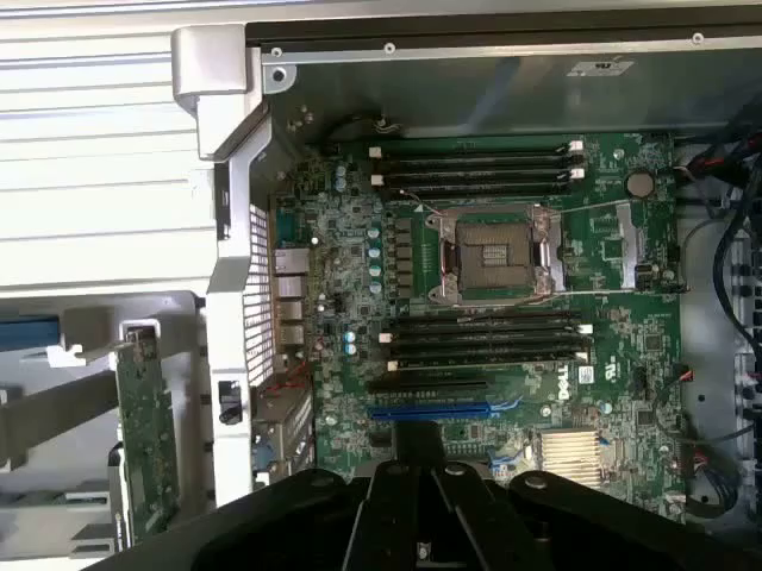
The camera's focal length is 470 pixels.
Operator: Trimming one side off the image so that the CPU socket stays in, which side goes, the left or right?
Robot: Left
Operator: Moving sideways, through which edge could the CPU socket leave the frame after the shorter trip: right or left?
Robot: Right
